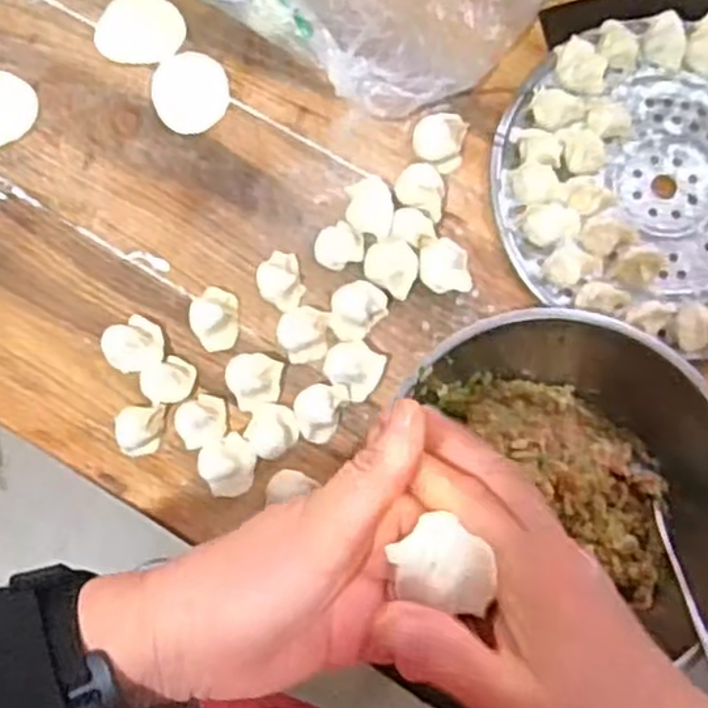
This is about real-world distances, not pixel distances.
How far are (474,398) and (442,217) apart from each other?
0.487ft

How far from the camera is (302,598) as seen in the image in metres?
0.28

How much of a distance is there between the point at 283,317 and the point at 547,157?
23.8 centimetres

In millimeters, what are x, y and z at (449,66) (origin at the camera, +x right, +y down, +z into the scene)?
(68, -218, 667)

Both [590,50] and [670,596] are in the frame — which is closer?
[670,596]

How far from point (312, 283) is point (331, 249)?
1.19 inches

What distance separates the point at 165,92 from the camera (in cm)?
65.4

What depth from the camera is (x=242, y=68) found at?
66.5 centimetres

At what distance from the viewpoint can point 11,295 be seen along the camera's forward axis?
59.3 cm

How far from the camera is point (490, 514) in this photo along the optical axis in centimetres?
32.1

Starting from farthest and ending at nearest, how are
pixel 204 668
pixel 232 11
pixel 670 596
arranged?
pixel 232 11
pixel 670 596
pixel 204 668

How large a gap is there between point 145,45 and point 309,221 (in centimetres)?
19.5

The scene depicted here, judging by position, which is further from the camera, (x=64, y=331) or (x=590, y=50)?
(x=590, y=50)

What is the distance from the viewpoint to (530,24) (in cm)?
70.9

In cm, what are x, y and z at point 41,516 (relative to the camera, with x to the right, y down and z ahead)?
(-49.7, 25.7, 126.6)

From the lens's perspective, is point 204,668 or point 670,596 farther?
point 670,596

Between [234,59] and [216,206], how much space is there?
0.414 ft

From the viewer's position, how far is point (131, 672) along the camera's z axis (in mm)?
272

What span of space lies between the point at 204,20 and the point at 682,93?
382mm

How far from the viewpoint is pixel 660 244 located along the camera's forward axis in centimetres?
68.2

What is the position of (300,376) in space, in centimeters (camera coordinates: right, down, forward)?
(-4.3, 1.7, 61.8)

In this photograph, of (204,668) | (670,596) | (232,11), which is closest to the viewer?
(204,668)

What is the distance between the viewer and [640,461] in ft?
1.93
